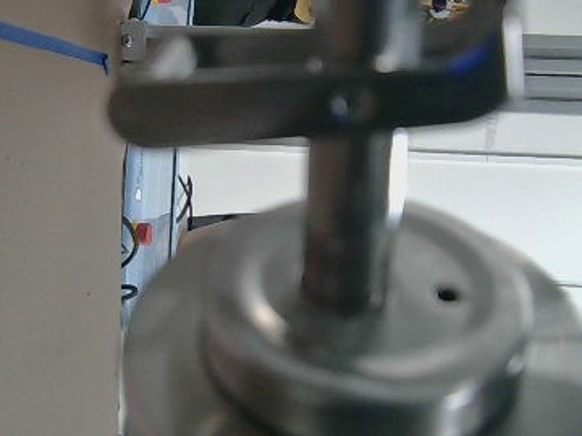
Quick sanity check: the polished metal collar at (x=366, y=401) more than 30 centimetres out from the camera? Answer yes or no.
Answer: no
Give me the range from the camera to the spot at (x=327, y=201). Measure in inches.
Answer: 5 inches
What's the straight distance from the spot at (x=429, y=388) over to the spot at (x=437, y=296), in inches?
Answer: 1 inch
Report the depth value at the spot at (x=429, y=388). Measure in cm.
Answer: 12 centimetres
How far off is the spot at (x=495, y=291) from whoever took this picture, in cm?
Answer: 14 centimetres
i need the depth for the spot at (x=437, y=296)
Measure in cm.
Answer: 14 centimetres
